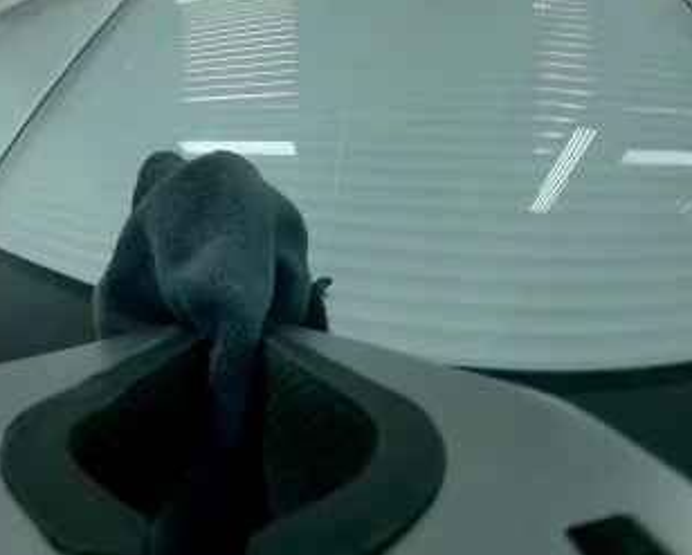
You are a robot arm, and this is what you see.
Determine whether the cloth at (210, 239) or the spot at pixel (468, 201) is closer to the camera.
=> cloth at (210, 239)
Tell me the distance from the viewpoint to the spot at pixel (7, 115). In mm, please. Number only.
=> 461
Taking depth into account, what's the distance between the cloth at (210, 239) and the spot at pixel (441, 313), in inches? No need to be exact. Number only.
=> 11
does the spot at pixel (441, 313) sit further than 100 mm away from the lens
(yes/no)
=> Yes
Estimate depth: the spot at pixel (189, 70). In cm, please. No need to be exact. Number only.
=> 45
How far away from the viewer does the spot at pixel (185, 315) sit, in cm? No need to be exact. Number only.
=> 10
